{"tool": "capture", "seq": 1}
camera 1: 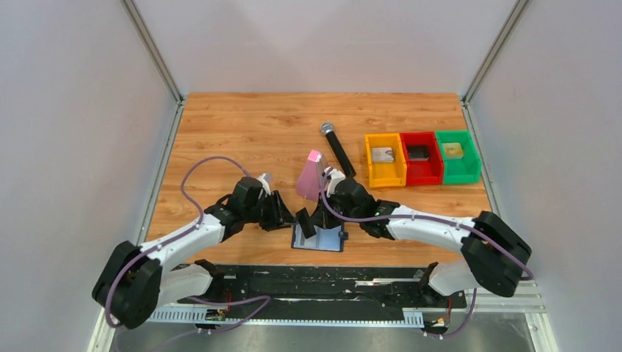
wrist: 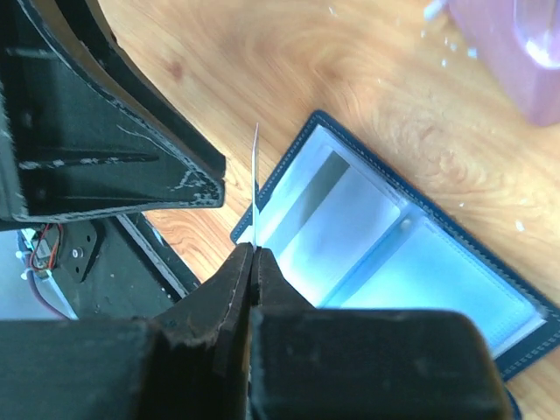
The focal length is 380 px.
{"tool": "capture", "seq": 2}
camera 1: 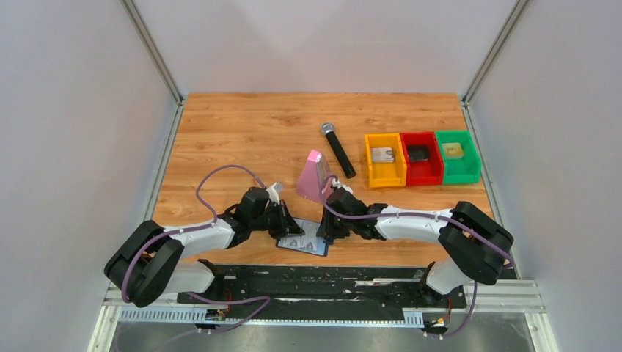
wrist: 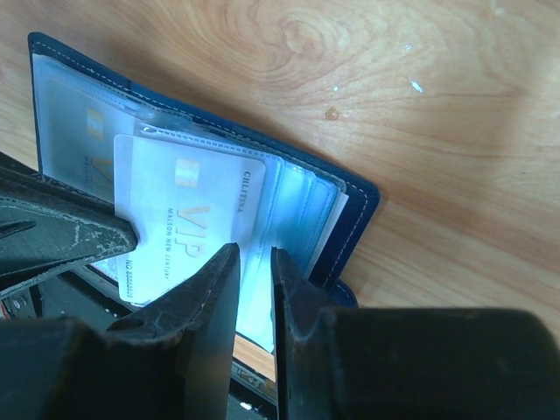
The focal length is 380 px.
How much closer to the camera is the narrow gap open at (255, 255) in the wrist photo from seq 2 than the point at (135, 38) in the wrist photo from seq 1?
14.4cm
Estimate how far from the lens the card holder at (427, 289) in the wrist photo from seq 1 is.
17.8cm
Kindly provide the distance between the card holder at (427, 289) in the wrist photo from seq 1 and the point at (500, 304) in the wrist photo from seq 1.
3.0cm
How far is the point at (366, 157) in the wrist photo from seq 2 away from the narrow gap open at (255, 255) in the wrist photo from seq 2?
6.0cm
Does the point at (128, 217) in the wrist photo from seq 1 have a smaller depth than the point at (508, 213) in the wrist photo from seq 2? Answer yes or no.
no
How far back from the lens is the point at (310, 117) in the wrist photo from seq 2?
12.9cm
